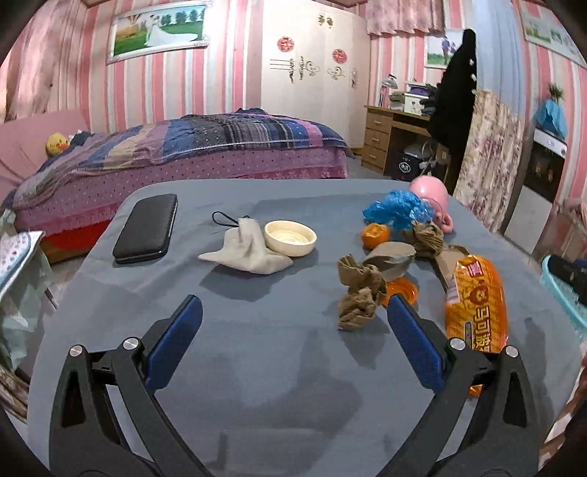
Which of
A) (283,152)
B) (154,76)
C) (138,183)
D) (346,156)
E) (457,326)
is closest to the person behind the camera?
(457,326)

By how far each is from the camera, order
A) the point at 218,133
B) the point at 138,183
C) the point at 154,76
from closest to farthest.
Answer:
the point at 138,183 → the point at 218,133 → the point at 154,76

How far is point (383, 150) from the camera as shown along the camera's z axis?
7.227 feet

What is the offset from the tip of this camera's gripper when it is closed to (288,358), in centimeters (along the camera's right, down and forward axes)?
(-0.3, 6.1, 2.6)

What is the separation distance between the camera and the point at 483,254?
273 millimetres

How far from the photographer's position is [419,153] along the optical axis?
1.975 meters

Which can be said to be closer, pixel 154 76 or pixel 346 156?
pixel 346 156

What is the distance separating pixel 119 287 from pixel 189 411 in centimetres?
15.9

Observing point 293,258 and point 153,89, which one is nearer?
point 293,258

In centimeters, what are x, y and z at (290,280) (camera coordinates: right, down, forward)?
(-0.4, 4.8, 22.9)

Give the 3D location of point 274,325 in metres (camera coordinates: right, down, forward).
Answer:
(-0.016, 0.078, 0.182)

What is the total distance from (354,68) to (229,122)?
93.25 inches

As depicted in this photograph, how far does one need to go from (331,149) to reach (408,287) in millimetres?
1160

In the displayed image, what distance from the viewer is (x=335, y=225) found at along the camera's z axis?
31.6cm

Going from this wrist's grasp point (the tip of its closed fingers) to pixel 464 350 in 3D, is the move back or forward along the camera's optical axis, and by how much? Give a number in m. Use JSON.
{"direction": "back", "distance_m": 0.074}

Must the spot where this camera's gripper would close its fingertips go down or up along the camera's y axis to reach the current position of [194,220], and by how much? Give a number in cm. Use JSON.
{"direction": "up", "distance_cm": 5.4}

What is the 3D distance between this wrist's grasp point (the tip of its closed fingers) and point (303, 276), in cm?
10.6

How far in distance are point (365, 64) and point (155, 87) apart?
2.794 m

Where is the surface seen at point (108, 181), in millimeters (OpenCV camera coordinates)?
(-863, -244, 772)

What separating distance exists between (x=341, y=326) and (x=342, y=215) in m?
0.195

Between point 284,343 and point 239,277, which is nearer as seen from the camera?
point 284,343

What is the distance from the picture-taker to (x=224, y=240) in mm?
254

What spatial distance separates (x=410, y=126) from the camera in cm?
180.0

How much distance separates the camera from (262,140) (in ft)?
3.468

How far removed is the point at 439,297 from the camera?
0.678ft

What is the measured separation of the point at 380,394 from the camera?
0.417ft

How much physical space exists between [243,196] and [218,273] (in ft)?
0.540
